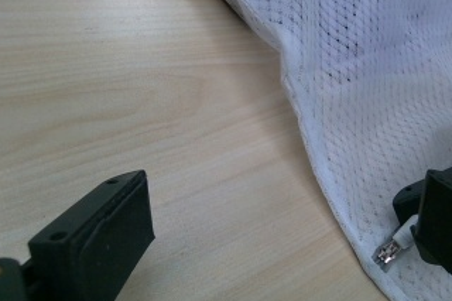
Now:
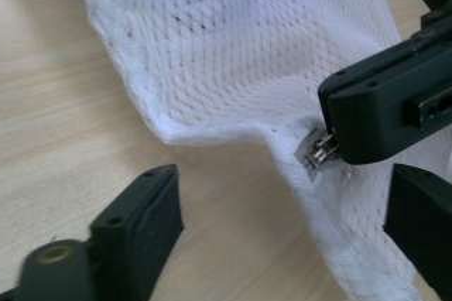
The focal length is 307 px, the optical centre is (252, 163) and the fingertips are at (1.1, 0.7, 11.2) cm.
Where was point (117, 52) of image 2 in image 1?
[297, 103]
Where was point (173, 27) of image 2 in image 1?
[327, 81]
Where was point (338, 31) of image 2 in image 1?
out of view
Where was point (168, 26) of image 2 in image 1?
[324, 80]
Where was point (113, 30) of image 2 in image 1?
[297, 87]
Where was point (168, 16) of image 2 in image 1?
[324, 73]
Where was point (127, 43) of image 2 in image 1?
[305, 96]
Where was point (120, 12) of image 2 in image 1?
[303, 75]
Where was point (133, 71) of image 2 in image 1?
[306, 116]
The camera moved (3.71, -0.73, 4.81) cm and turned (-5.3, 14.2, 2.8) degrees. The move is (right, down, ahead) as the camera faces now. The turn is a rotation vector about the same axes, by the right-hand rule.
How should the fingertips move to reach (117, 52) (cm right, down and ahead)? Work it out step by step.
In image 1: (297, 103)
Lens distortion: small
With the camera's turn undone = (297, 103) rotated by (5.3, -14.2, -2.8) degrees = (217, 73)
Parallax in x = 217 - 117 = 100 px
Pixels from centre = 217 - 252 = -35 px
Depth = (focal length · move right - pixels from centre · move ahead) / parallax = (307 · 3.71 - (-35) · 4.81) / 100 = (1138.97 - (-168.35)) / 100 = 1307.32 / 100 = 13.1 cm
Right of the camera = (x - centre x) · depth / focal length = (117 - 252) · 13.1 / 307 = -5.8 cm
Down from the camera = (y - centre y) · depth / focal length = (52 - 163) · 13.1 / 307 = -4.7 cm
From the fingertips = (right, down, depth) - fingertips = (-5.8, -4.7, 13.1) - (1.1, 0.7, 11.2) = (-6.9, -5.4, 1.9) cm
Would closing now pinch that exact spot? no
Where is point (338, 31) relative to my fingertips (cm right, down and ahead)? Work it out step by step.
In image 1: out of view, so can't triangulate
Estimated depth ≈ 23.0 cm
Right of the camera = (x - centre x) · depth / focal length = (338 - 252) · 23.0 / 307 = 6.4 cm
Down from the camera = (y - centre y) · depth / focal length = (31 - 163) · 23.0 / 307 = -9.9 cm
From the fingertips = (right, down, depth) - fingertips = (6.4, -9.9, 23.0) - (1.1, 0.7, 11.2) = (5.3, -10.6, 11.8) cm
Would closing now pinch that exact spot? no
